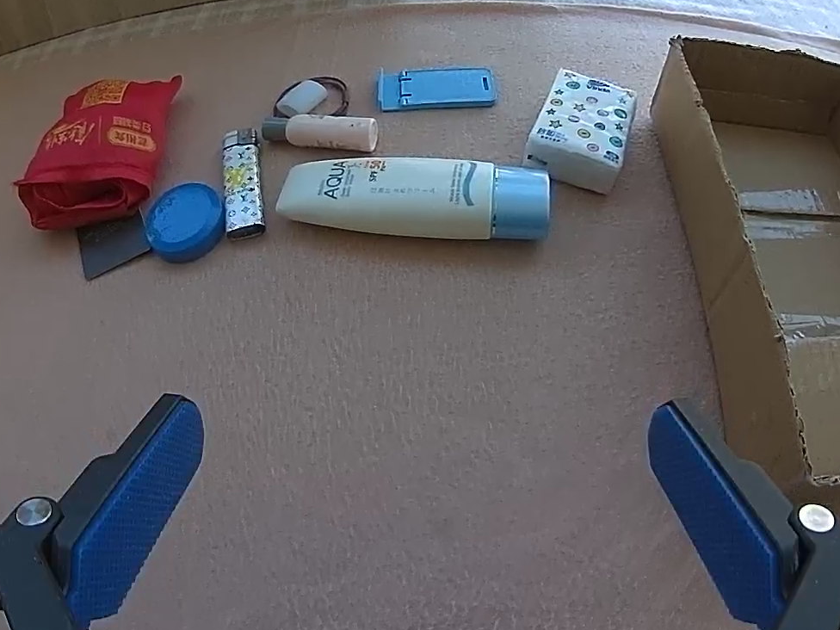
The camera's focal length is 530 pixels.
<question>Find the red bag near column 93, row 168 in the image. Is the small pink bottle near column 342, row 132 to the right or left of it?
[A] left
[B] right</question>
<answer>[B]</answer>
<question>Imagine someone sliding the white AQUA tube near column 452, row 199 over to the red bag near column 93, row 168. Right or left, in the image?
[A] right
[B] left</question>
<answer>[B]</answer>
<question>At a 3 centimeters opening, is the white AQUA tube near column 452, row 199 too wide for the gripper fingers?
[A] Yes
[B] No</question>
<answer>[A]</answer>
